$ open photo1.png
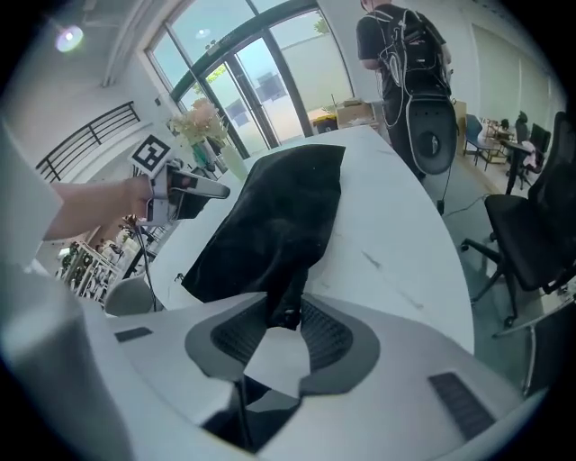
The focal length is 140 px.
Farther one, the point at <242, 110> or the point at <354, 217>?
The point at <242, 110>
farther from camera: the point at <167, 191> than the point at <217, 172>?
No
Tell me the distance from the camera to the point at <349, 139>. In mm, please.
358 mm
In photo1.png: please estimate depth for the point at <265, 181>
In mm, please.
195 mm
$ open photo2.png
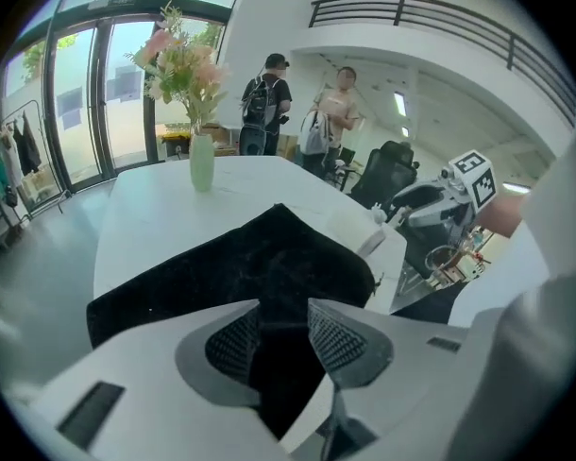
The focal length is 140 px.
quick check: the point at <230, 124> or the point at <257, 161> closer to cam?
The point at <257, 161>
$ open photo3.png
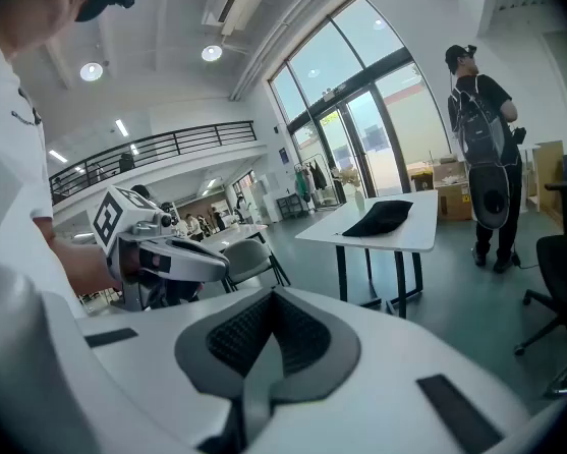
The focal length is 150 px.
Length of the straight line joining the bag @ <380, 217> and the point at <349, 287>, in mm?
1012 mm
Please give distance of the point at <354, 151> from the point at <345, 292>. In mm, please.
3144 mm
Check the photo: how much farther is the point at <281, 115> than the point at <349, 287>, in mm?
2428 mm
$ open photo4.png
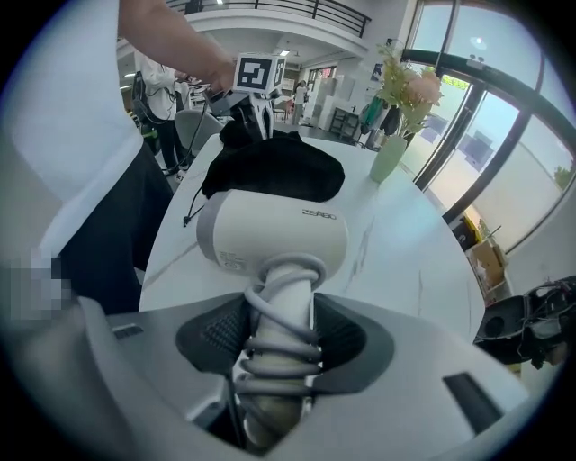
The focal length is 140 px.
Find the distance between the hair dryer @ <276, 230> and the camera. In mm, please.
106 mm
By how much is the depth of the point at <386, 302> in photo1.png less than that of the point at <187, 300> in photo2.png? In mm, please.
36 mm
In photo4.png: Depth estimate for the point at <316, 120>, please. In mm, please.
3427 mm
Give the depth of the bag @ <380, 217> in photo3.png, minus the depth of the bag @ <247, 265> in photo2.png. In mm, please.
448 mm
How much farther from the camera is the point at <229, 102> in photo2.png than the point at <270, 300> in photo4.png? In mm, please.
1625 mm
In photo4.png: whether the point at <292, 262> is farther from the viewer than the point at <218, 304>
Yes
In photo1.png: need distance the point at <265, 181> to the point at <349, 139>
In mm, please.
344 mm
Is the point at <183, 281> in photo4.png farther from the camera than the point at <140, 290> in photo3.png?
No
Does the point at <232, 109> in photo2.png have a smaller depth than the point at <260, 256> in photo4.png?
No
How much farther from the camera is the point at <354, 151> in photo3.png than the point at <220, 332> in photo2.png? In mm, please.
2974 mm
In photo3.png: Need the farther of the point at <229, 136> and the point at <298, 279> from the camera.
The point at <229, 136>
